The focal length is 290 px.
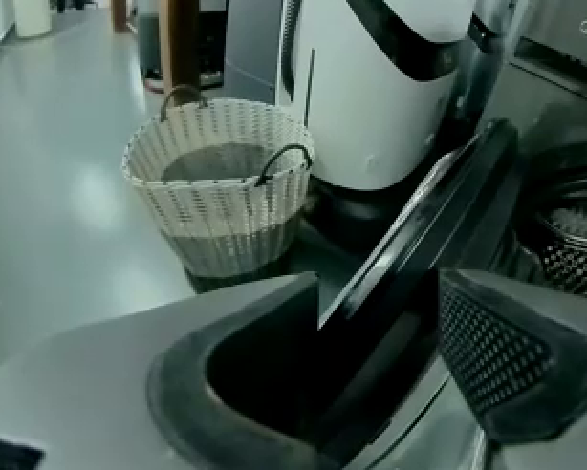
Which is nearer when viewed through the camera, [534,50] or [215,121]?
[534,50]

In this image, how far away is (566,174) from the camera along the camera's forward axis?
0.285m

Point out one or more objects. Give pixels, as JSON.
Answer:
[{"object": "washing machine door", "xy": [423, 218]}]

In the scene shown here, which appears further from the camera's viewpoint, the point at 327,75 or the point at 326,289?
the point at 326,289

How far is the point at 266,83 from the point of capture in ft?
2.396

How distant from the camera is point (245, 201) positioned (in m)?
0.558

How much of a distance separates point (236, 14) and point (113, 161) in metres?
0.825

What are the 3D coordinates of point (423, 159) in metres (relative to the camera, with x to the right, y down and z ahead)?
(0.413, -0.228, 0.843)

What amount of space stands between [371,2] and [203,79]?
1302 millimetres

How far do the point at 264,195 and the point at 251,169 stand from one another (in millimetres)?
331

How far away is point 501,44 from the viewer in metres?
0.879

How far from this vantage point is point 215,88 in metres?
1.565

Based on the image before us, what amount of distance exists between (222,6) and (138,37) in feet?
1.681

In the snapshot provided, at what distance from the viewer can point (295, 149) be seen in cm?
59.8

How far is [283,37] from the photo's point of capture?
595 millimetres

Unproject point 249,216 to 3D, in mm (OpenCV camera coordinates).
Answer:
(-86, -34, 593)

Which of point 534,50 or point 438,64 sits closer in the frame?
point 534,50

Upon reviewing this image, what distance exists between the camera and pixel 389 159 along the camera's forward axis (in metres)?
0.710
